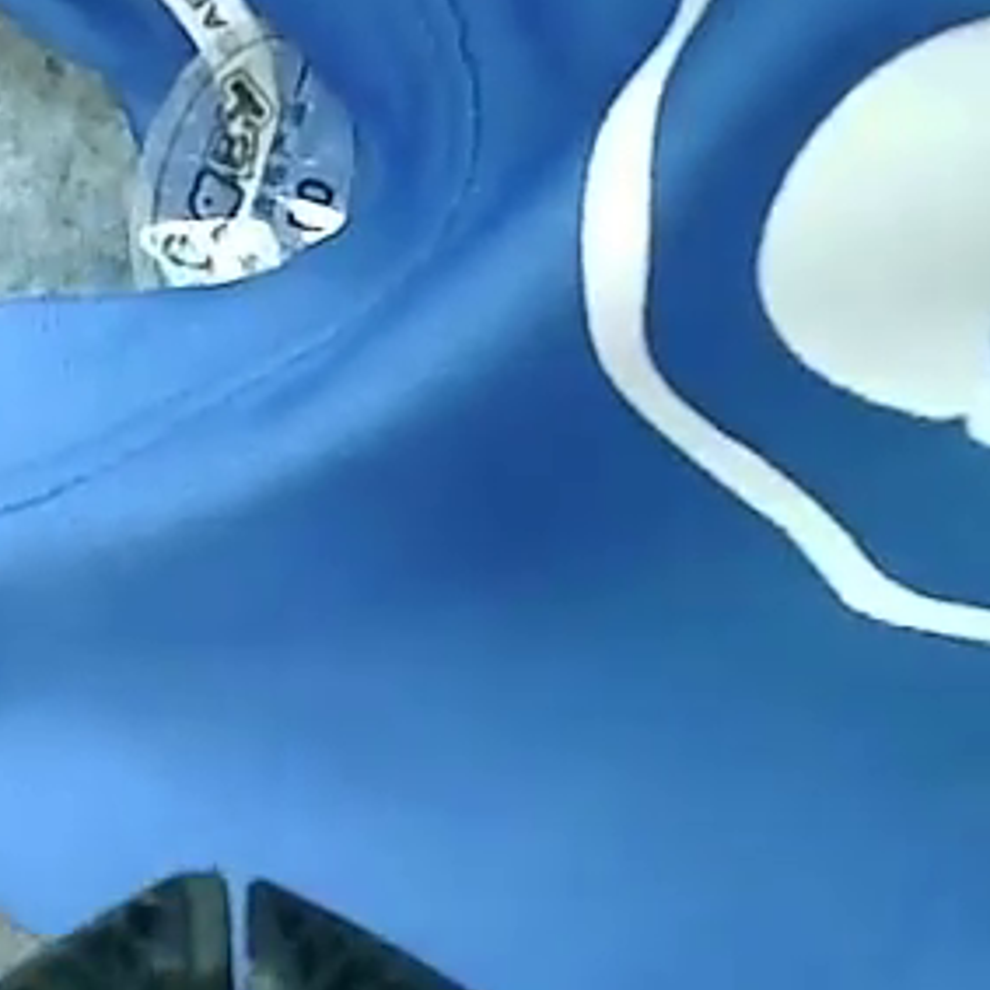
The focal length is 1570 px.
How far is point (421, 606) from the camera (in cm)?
16.0
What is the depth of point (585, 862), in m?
0.17
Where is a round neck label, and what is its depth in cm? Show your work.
Pixel: (250, 145)
Edges: (141, 160), (351, 160)
Size in the image = 351 - 141 = 210 px
Physical size ≈ 2.4 cm
Depth = focal length * physical size / size in the image = 1570 * 2.4 / 210 = 17.9 cm
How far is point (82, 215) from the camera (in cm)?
19.7
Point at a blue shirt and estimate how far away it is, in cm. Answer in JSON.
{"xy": [795, 568], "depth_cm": 15.5}
